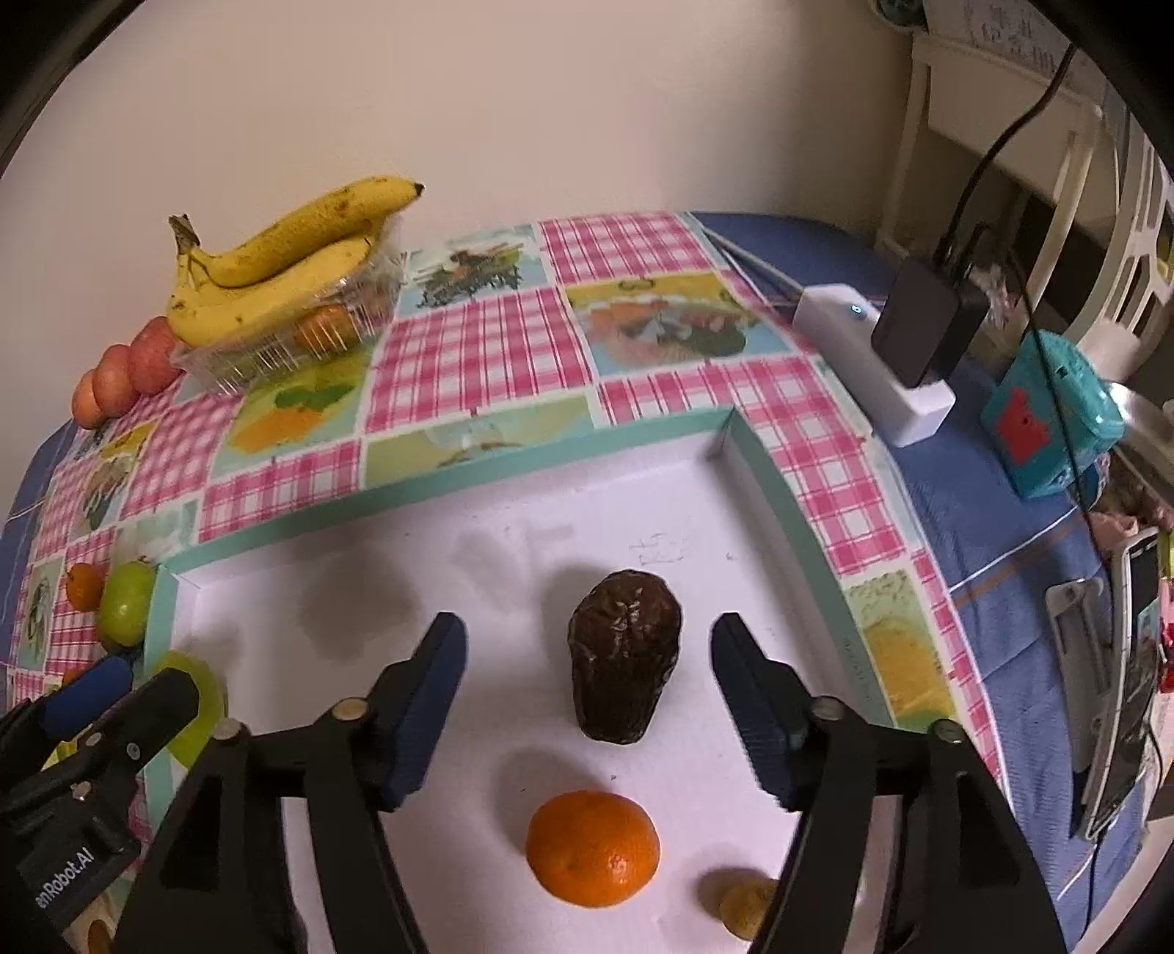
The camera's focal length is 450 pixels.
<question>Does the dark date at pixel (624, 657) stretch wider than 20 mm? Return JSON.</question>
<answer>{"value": true}</answer>
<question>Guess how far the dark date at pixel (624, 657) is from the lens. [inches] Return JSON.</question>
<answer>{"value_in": 4.9}</answer>
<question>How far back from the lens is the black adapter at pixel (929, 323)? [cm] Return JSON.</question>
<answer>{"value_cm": 15.7}</answer>
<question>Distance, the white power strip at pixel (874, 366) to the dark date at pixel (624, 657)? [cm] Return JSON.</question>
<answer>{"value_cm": 20.3}</answer>
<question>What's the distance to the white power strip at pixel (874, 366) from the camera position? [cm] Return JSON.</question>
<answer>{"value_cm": 20.0}</answer>
